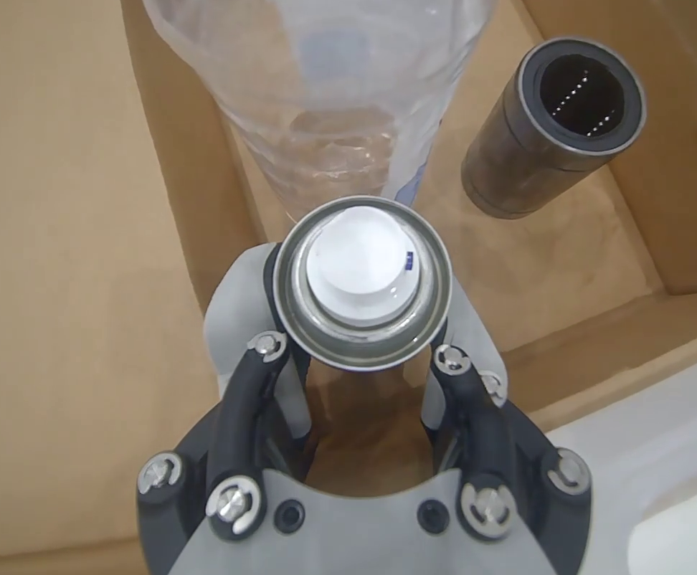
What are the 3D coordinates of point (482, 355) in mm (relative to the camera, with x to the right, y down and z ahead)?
(38, 19, 97)

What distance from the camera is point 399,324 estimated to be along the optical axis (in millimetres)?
92

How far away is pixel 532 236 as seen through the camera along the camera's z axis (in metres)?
0.183

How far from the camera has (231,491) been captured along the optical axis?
6.3 centimetres

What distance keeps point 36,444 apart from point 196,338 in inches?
3.22

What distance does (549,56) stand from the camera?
4.75 inches

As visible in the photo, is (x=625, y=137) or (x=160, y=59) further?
(x=160, y=59)

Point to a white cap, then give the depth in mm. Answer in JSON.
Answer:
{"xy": [363, 288], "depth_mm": 83}

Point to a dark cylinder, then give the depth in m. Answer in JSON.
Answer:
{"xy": [554, 124], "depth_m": 0.116}

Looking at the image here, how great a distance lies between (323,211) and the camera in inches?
3.76

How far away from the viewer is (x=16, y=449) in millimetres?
130

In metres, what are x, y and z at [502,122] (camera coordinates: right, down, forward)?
(0.060, -0.064, 0.129)

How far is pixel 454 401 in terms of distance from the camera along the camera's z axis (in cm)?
8.3

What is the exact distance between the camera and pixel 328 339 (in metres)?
0.093

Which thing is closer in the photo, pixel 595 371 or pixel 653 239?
pixel 595 371

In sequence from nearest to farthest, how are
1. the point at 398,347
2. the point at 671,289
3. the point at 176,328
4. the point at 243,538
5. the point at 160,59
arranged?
the point at 243,538
the point at 398,347
the point at 176,328
the point at 160,59
the point at 671,289

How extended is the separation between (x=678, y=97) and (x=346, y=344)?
18.5 centimetres

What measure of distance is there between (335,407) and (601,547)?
153 mm

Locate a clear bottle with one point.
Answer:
[319,24]

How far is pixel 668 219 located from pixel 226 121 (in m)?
0.243
